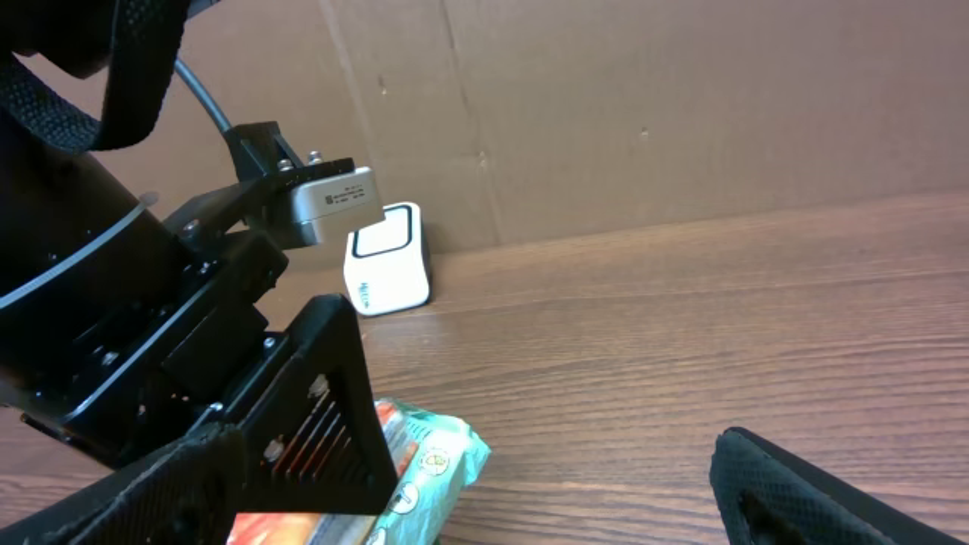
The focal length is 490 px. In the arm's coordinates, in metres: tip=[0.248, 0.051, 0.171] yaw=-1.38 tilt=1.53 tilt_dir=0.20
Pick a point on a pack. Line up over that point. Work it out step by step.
Pack: at (439, 462)
Going straight down, the gripper lands: below the image
Gap right in the image ≈ -0.035 m
Gap up in the image ≈ 0.071 m
Image right, in the arm's axes = (cos(yaw), sin(yaw)) = (cos(-1.38), sin(-1.38)) = (0.190, -0.982)
Image up, in the arm's axes = (-sin(yaw), cos(yaw)) = (0.982, 0.190)
Move = gap right * image right + gap up * image up = -0.035 * (0.190, -0.982) + 0.071 * (0.982, 0.190) = (0.063, 0.048) m
Goal = tip + move = (0.248, 0.051) + (0.063, 0.048) = (0.311, 0.099) m
Length of the move = sqrt(0.063^2 + 0.048^2) = 0.079 m
Lined up already (within 0.02 m)? 0.079 >= 0.02, so no
